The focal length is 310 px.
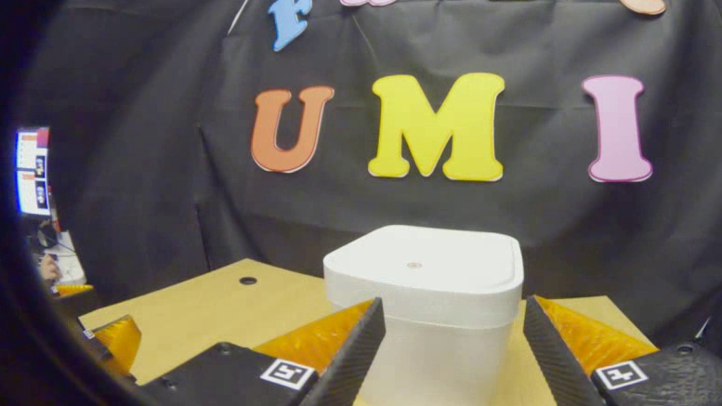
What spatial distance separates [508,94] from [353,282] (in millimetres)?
635

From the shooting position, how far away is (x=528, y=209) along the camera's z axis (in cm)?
62.1

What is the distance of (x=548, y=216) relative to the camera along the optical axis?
595 millimetres

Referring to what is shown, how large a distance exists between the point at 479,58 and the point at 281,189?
2.392 ft

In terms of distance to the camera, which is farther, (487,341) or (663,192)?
(663,192)

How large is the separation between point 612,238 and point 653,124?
0.35 metres

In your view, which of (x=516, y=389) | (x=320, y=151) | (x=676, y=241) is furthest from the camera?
(x=320, y=151)

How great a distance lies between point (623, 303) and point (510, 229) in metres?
0.43

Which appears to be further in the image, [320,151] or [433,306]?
[320,151]

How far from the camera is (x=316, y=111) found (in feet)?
2.84

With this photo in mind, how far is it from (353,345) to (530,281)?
709 mm

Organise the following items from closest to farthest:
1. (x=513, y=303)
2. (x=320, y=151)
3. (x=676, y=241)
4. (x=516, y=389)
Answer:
(x=513, y=303) → (x=516, y=389) → (x=676, y=241) → (x=320, y=151)

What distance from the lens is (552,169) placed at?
578 millimetres

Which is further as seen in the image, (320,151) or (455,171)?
(320,151)

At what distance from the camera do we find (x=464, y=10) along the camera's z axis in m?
0.64

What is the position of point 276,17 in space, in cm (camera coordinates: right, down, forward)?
(-41.9, -79.9, 94.1)

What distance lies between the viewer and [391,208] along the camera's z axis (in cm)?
78.9

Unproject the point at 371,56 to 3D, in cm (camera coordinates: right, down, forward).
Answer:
(0.2, -48.4, 77.9)

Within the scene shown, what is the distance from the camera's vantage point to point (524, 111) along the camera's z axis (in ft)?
1.97

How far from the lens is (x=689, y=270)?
15.07 inches

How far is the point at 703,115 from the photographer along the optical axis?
31.2cm

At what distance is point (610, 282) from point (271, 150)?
1.10 m

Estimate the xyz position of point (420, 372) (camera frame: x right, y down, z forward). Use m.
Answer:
(0.045, 0.208, 0.267)
